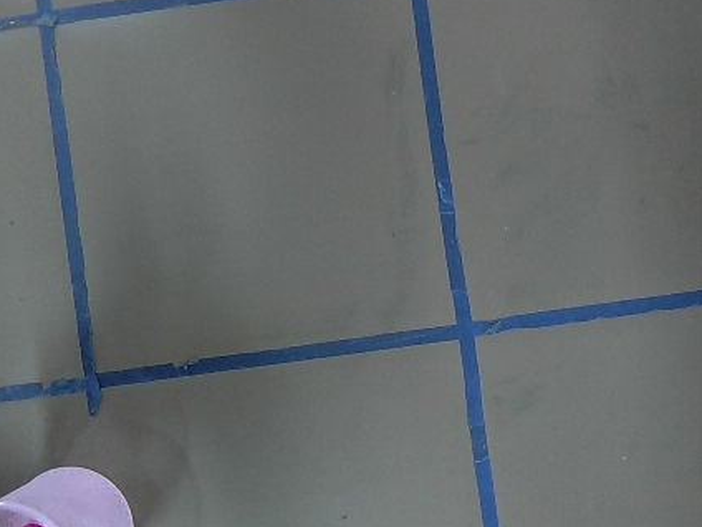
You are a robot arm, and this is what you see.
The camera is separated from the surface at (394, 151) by 50.2 cm.
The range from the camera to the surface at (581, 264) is 49.4 cm.
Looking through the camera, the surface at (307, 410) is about 49.9 cm away.
